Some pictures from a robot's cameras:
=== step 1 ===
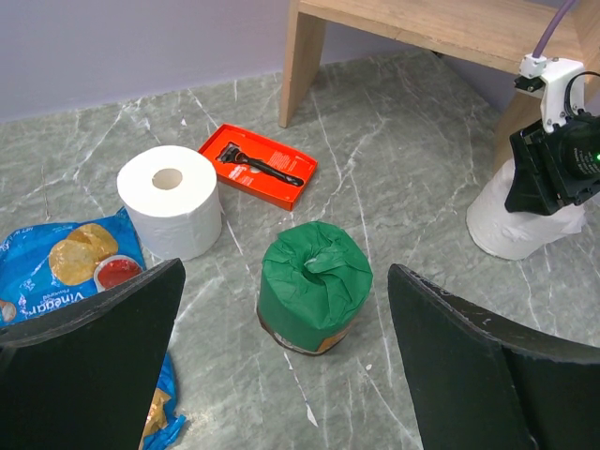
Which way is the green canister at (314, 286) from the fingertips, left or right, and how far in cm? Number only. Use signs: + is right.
2
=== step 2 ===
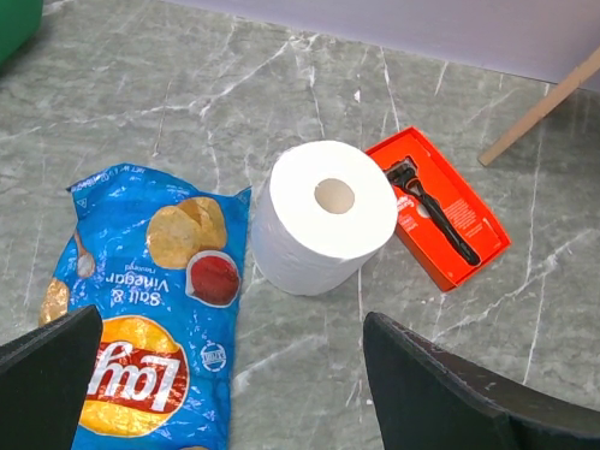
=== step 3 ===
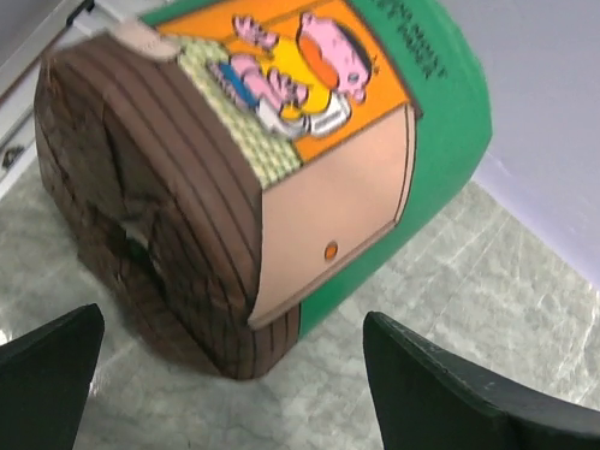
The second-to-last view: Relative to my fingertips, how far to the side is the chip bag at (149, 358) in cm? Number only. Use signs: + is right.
-8
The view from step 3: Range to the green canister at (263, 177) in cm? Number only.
10
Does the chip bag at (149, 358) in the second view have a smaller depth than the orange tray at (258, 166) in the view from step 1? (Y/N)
Y
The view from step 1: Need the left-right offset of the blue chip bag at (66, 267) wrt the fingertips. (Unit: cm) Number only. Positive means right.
-26
